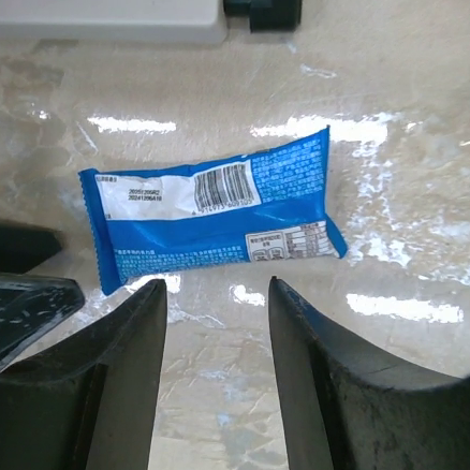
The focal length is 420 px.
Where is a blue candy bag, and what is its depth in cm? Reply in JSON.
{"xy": [250, 206], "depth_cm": 19.6}
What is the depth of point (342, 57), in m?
0.20
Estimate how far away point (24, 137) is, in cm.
23.1
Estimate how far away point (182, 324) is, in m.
0.23
